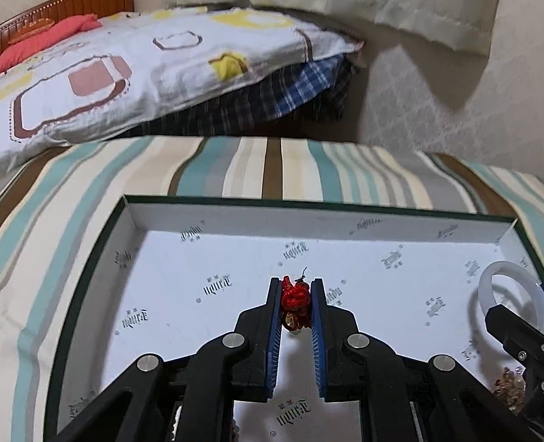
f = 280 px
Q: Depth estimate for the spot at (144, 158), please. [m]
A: Approximately 0.275 m
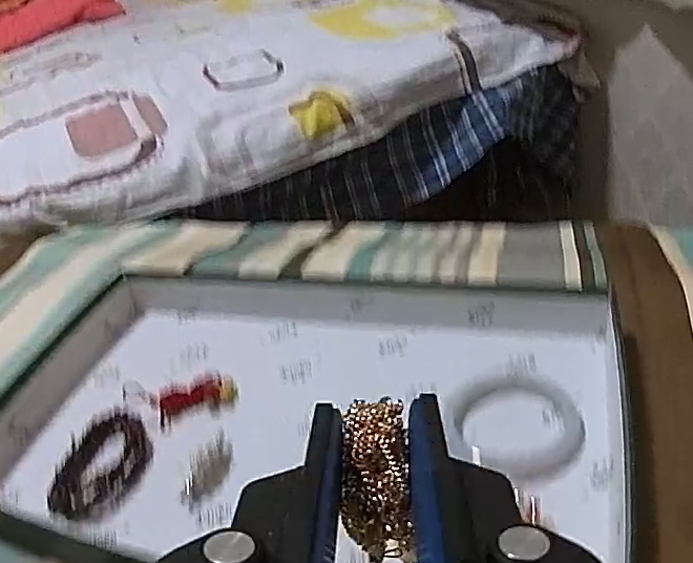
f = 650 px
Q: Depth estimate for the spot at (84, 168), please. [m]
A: Approximately 0.728 m
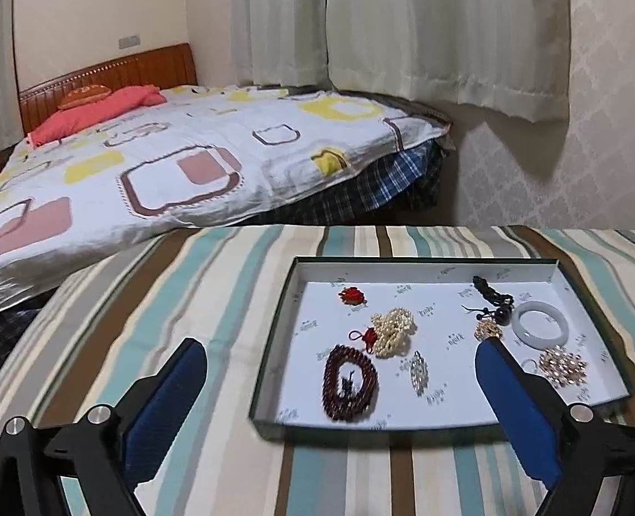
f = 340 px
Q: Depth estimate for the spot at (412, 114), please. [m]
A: Approximately 0.979 m
